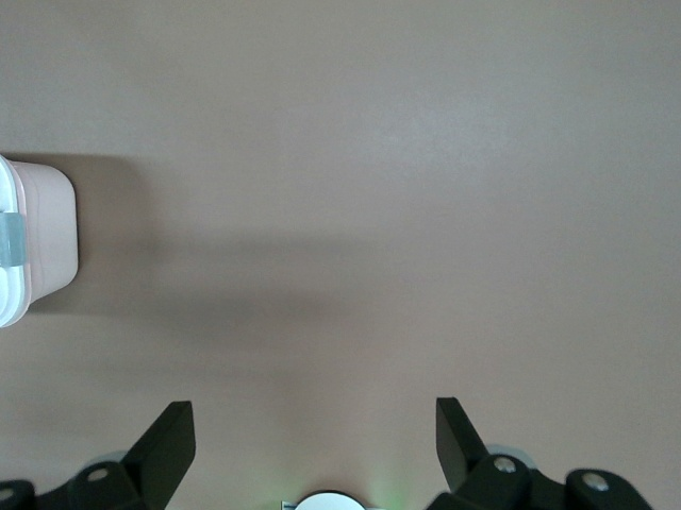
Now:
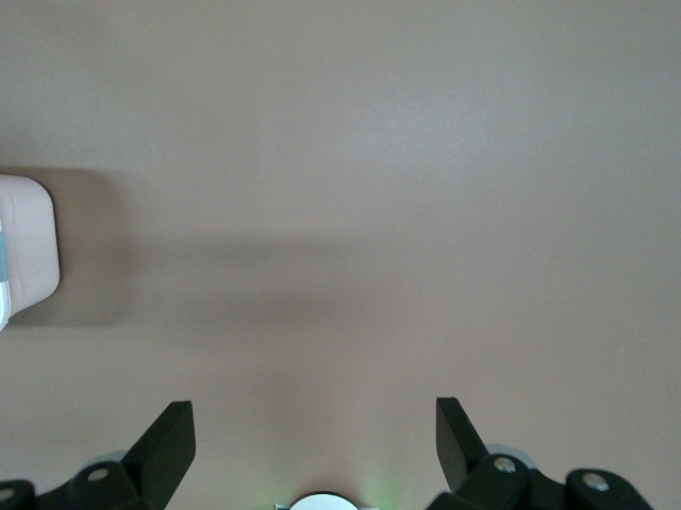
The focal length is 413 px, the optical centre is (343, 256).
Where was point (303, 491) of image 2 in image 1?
[310, 489]
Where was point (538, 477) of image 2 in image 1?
on the gripper
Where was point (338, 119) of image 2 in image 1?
[360, 117]
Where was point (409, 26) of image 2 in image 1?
[434, 25]
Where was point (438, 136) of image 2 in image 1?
[460, 137]
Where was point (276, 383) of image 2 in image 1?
[287, 378]
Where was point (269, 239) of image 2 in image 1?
[286, 235]
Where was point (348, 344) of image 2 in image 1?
[361, 343]
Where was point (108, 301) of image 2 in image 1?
[124, 290]
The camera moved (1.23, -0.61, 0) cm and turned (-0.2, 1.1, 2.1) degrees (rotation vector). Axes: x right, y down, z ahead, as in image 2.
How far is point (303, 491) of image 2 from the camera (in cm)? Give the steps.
Match in image 1: (310, 489)
Lens distortion: small
Corrected for the turn = (310, 489) rotated by (0.2, -1.1, -2.1) degrees = (311, 489)
Disparity in x = 311 - 303 = 8 px, too small to triangulate
Depth ≈ 72.4 cm
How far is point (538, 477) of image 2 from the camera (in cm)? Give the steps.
Match in image 1: it moves with the camera, so can't triangulate
Depth ≈ 10.6 cm
